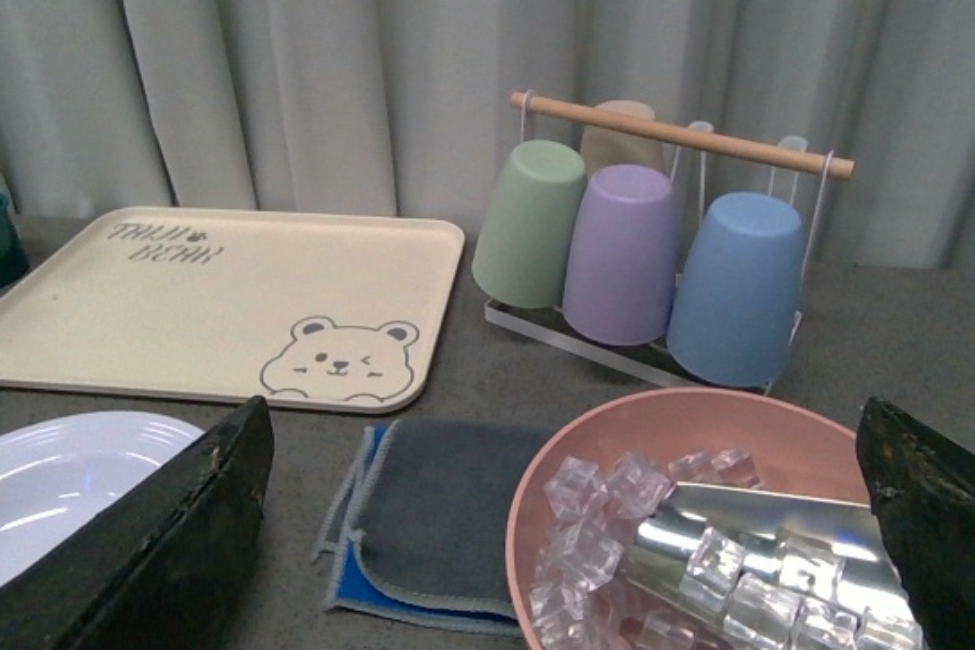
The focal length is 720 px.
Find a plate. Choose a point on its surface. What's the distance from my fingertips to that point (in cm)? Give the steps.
Where the fingertips would meet: pixel (547, 415), depth ≈ 10.0 cm
Plate: pixel (305, 310), depth ≈ 60.4 cm
Ahead = object depth − fingertip depth = 60.4 − 10.0 = 50.4 cm
Right of the fingertips ≈ -16.5 cm
Down from the fingertips ≈ 2.4 cm
Total distance = √(ahead² + right² + down²) = √(50.4² + (-16.5)² + 2.4²) = 53.1 cm
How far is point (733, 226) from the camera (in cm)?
41.4
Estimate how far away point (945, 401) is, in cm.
51.6
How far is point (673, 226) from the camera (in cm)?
45.6
